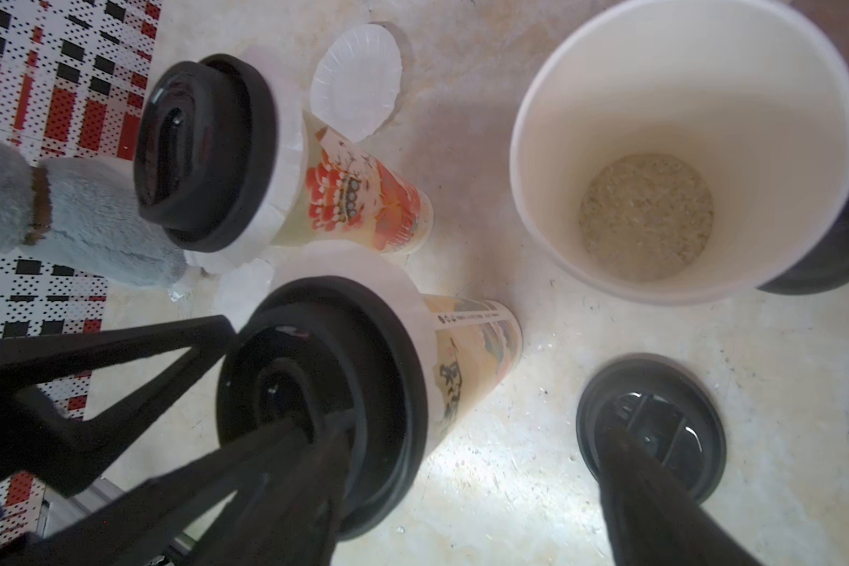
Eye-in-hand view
[request] If a scanner read this picture from top to bottom, which of the cup or the round black plastic lid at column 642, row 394 would get scanned last?
[reply] the round black plastic lid
[request] Which direction, right or left, would a camera pan that heads toward the cup?
[reply] right
[request] Which way should the gripper move sideways to bump into the cup, right or left, from the camera's view?
[reply] right
[request] If I slice the image with a vertical cut through the gripper, which piece, left or right, would not contain the round black plastic lid?
[reply] left
[request] When rendering a z-buffer whose values increase with distance from the camera, which has the smaller value, the cup or the round black plastic lid?
[reply] the cup
[request] If one arm comes in from the left edge of the photo and another from the right, which arm is nearer to the round black plastic lid, right or left?
[reply] right
